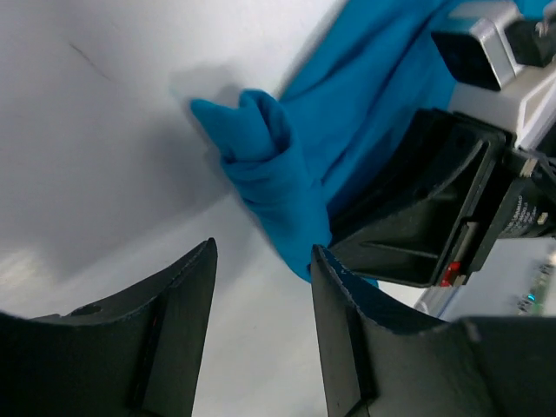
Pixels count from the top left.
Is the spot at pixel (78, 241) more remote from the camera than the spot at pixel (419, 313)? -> yes
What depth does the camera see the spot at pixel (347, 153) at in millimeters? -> 218 mm
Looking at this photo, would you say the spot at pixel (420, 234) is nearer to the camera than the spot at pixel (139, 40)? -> no
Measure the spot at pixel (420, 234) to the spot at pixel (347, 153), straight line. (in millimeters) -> 68 mm
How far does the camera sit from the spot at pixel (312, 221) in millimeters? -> 191 mm
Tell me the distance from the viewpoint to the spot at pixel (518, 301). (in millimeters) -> 861 mm
